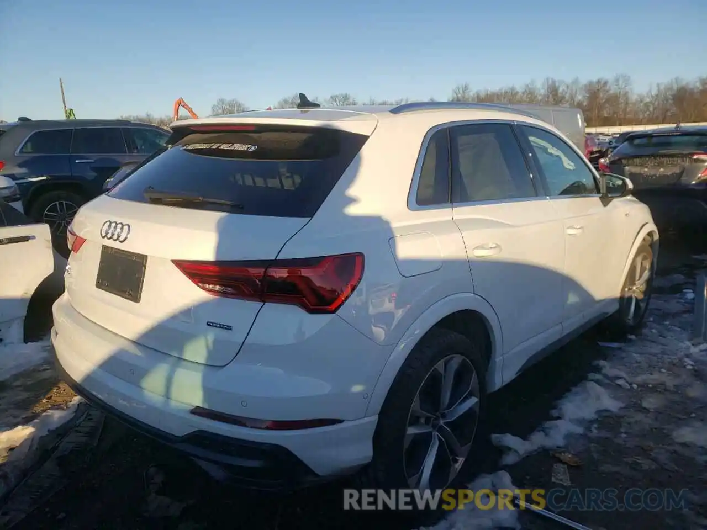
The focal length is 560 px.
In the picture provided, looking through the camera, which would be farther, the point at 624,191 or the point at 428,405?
the point at 624,191

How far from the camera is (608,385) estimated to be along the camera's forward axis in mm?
3951

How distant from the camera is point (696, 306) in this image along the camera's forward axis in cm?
427

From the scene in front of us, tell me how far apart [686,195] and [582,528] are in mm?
6848

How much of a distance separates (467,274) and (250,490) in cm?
152

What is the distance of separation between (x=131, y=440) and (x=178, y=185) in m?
1.58

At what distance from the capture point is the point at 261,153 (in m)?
2.49

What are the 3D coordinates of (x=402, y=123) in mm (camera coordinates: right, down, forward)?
(231, -667, 2662)

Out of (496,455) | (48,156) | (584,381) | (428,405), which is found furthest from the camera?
(48,156)

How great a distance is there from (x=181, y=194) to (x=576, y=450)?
2.51 m

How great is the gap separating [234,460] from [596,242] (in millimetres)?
2943

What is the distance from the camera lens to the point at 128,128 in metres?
8.91

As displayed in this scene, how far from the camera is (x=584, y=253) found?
3.74 metres

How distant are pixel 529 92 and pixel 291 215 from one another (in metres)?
84.9

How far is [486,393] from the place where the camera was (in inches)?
119

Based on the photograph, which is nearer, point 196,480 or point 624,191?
point 196,480

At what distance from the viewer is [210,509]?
2662mm

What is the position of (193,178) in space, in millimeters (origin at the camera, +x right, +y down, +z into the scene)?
(-728, -392, 2553)

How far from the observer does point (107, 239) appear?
8.04 ft

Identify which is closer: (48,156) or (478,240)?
(478,240)

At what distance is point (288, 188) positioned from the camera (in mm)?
2270

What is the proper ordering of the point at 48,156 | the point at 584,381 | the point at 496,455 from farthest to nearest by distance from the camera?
the point at 48,156 → the point at 584,381 → the point at 496,455

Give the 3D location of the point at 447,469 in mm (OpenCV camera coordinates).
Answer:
(461, 1002, 2756)
